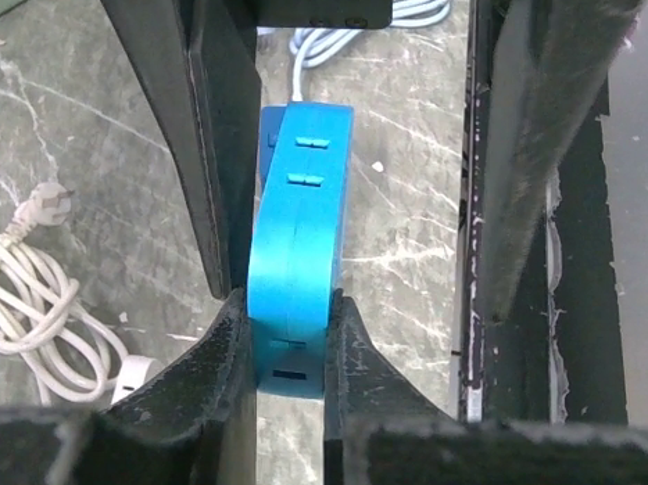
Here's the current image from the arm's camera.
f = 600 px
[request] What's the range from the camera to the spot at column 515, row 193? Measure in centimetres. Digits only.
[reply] 12.2
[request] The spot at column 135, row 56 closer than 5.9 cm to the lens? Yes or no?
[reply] no
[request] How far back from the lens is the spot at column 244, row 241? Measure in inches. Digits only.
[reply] 5.8
